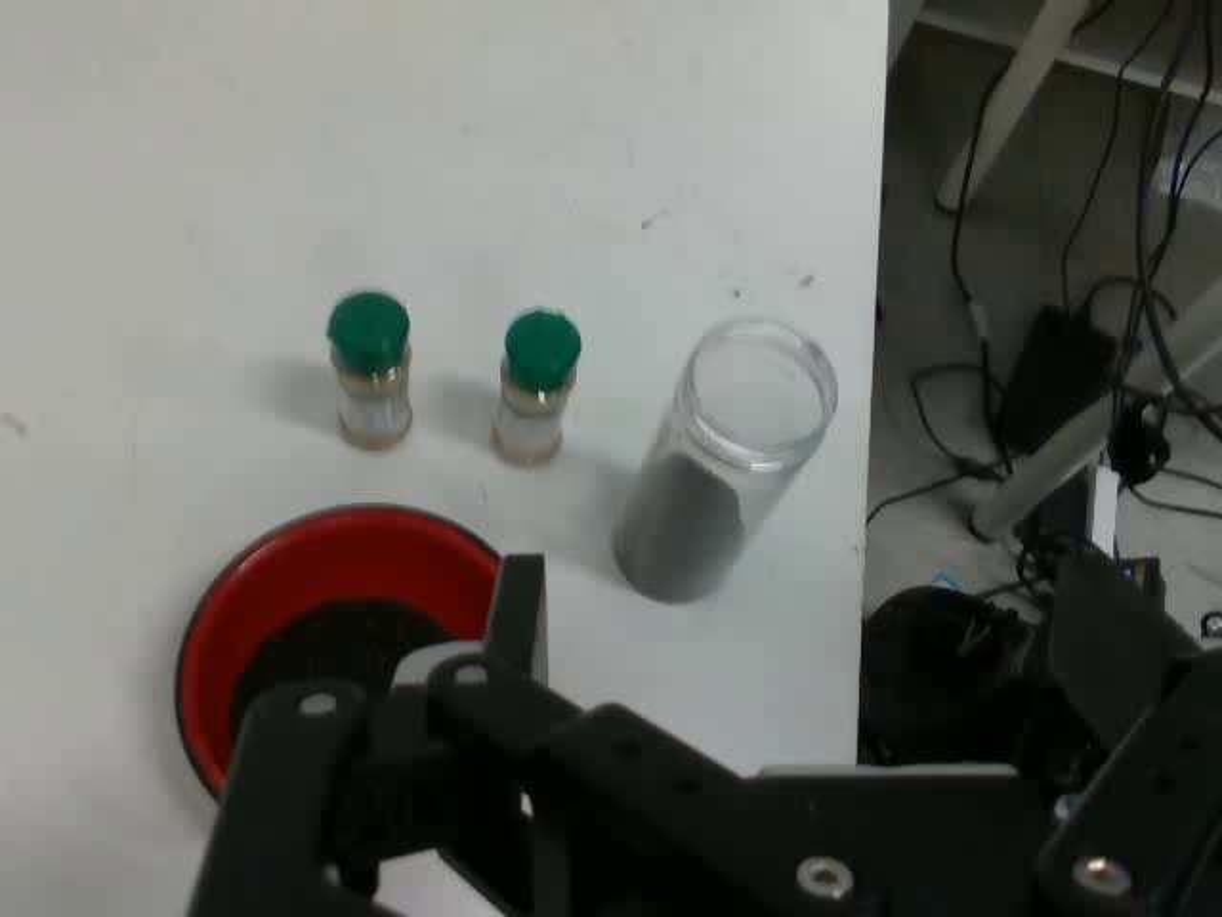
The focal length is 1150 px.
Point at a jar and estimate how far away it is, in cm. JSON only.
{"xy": [753, 409], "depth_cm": 46.3}
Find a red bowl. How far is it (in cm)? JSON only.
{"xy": [413, 558], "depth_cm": 54.6}
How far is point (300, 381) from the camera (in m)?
0.624
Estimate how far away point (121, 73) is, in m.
0.698
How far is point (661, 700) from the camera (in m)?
0.575
